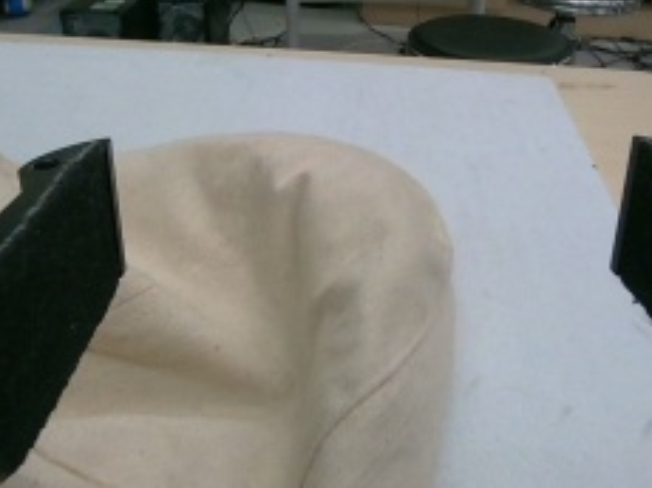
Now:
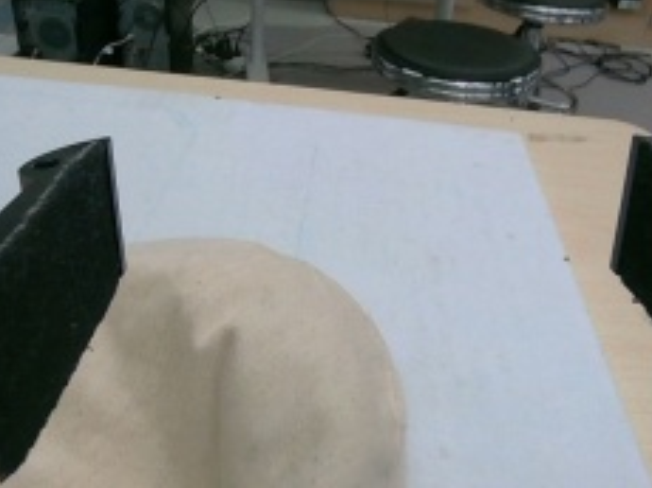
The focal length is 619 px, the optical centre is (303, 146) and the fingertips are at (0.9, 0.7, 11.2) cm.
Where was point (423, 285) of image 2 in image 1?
[464, 184]
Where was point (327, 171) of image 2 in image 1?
[372, 106]
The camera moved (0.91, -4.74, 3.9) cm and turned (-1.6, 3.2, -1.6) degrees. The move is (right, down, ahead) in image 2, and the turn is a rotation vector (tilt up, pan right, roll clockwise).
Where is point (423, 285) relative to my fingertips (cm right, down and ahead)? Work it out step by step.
In image 1: (464, 184)
Lens distortion: small
Without the rotation = (464, 184) rotated by (1.6, -3.2, 1.6) degrees = (427, 170)
Parallax in y = 170 − 285 = -115 px
Pixels from centre = 170 − 146 = 24 px
Depth = (focal length × move down − pixels from centre × move ahead) ÷ parallax = (619 × (-4.74) − 24 × 3.9) ÷ (-115) = (-2934.06 − 93.6) ÷ (-115) = -3027.66 ÷ (-115) = 26.3 cm
Right of the camera = (x − centre x) × depth ÷ focal length = (423 − 303) × 26.3 ÷ 619 = 5.1 cm
Down from the camera = (y − centre y) × depth ÷ focal length = (285 − 146) × 26.3 ÷ 619 = 5.9 cm
Offset = (right, down, depth) − fingertips = (5.1, 5.9, 26.3) − (0.9, 0.7, 11.2) = (4.2, 5.2, 15.1) cm
Between the fingers? no
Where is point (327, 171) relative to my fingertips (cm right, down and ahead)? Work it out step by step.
In image 1: (372, 106)
Lens distortion: small
Without the rotation = (372, 106) rotated by (1.6, -3.2, 1.6) degrees = (339, 90)
Parallax in y = 90 − 171 = -81 px
Pixels from centre = 90 − 146 = -56 px
Depth = (focal length × move down − pixels from centre × move ahead) ÷ parallax = (619 × (-4.74) − (-56) × 3.9) ÷ (-81) = (-2934.06 − (-218.4)) ÷ (-81) = -2715.66 ÷ (-81) = 33.5 cm
Right of the camera = (x − centre x) × depth ÷ focal length = (327 − 303) × 33.5 ÷ 619 = 1.3 cm
Down from the camera = (y − centre y) × depth ÷ focal length = (171 − 146) × 33.5 ÷ 619 = 1.4 cm
Offset = (right, down, depth) − fingertips = (1.3, 1.4, 33.5) − (0.9, 0.7, 11.2) = (0.4, 0.7, 22.3) cm
Between the fingers? no
